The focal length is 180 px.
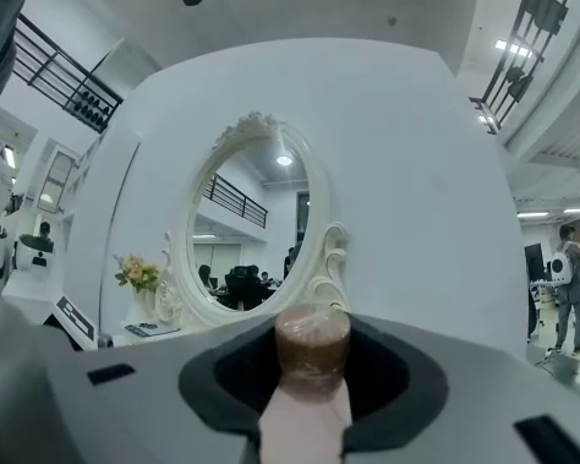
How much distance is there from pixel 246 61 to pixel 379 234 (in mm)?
1171

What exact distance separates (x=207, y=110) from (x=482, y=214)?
1148 millimetres

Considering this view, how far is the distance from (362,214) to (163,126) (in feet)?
3.993

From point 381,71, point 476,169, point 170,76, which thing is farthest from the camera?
point 170,76

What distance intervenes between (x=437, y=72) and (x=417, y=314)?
88.8 cm

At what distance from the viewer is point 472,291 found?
0.969 feet

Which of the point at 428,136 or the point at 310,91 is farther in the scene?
the point at 310,91

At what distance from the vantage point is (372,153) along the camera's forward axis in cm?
45.6

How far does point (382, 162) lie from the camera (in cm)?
44.2

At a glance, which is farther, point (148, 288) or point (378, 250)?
point (148, 288)

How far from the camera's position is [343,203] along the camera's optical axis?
1.478 ft

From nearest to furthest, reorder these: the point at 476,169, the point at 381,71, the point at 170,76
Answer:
1. the point at 476,169
2. the point at 381,71
3. the point at 170,76

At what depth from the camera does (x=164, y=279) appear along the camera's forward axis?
1.922 ft

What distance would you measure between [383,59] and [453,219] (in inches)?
28.86

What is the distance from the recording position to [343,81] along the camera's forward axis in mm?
556

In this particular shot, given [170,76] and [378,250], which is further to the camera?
[170,76]

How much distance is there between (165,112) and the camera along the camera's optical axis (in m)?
0.983

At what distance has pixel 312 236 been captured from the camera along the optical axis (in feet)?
1.392

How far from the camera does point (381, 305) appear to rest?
0.366 m

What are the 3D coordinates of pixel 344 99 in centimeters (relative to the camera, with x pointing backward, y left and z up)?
(-53.1, -17.7, 45.6)

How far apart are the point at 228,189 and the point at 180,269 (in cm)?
30.8

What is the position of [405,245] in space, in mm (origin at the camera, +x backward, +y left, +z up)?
(-378, -267, -33)

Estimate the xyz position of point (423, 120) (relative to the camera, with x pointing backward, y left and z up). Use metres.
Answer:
(-0.428, -0.408, 0.349)
